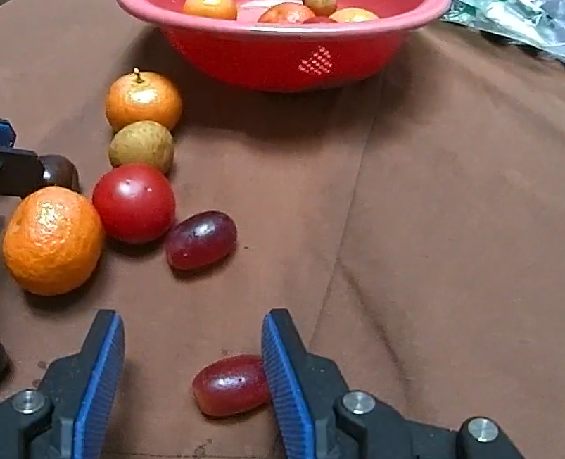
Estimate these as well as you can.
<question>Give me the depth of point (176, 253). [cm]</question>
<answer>14.4 centimetres</answer>
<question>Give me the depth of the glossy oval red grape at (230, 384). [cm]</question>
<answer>11.6 centimetres</answer>
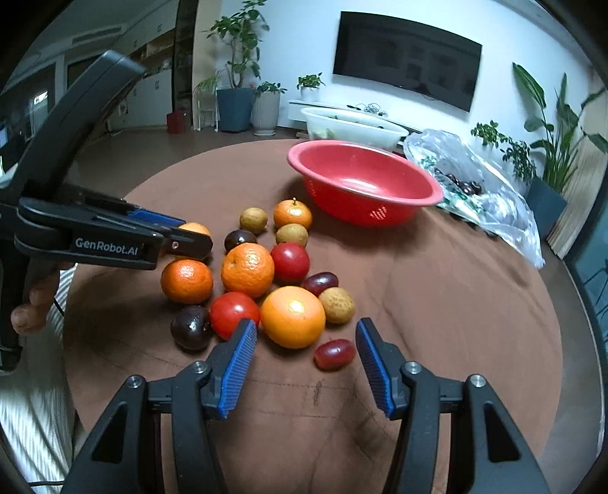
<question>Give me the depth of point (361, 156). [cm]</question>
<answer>31.8 centimetres</answer>
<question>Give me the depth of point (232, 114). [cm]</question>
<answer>208.2 centimetres</answer>
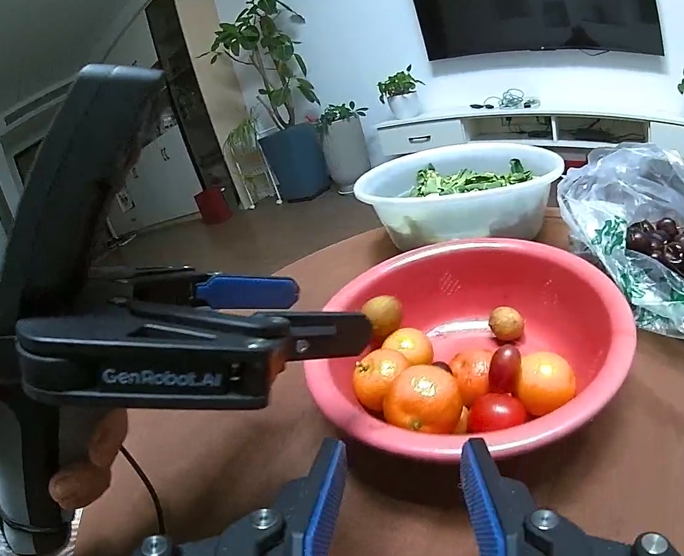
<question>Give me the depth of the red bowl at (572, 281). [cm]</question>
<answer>21.2 centimetres</answer>
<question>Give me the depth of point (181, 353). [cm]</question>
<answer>11.2 centimetres</answer>
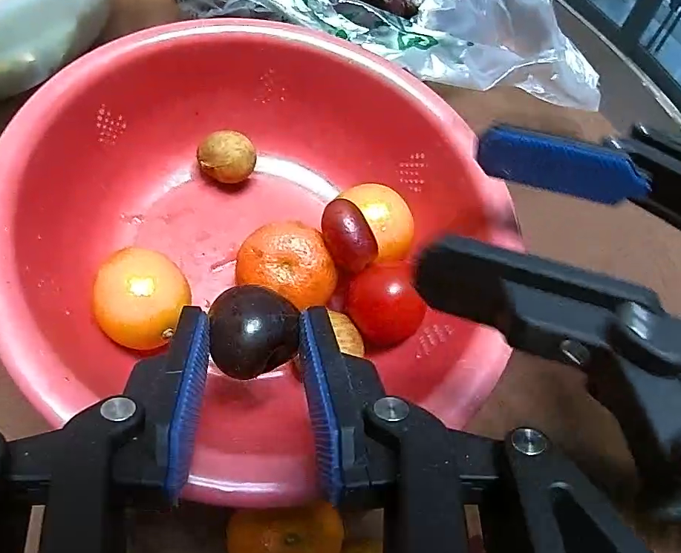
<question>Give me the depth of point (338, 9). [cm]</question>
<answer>23.9 centimetres</answer>
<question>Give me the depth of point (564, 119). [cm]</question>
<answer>33.6 centimetres</answer>
